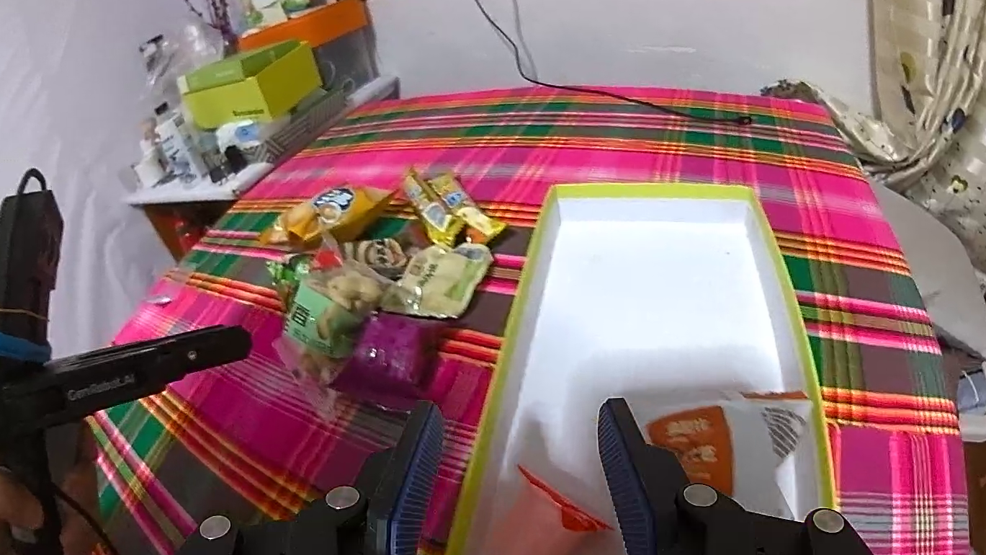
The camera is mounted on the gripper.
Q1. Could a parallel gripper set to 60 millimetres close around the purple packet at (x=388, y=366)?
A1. yes

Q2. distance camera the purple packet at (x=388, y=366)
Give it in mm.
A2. 233 millimetres or so.

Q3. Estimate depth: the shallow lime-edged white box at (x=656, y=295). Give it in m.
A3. Its depth is about 0.269 metres.

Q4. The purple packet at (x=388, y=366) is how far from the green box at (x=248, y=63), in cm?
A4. Somewhere around 65.7 centimetres.

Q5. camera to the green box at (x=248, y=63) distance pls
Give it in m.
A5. About 0.564 metres from the camera.

